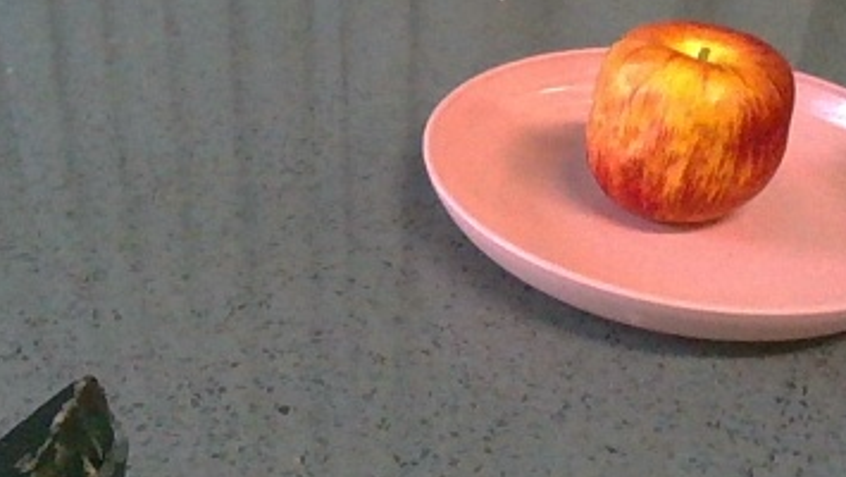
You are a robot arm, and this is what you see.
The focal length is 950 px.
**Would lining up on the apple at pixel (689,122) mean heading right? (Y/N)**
Y

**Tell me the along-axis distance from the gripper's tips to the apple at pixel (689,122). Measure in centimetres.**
19.9

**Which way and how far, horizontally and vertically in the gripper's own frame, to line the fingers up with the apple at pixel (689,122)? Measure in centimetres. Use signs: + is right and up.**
[8.2, -6.5]

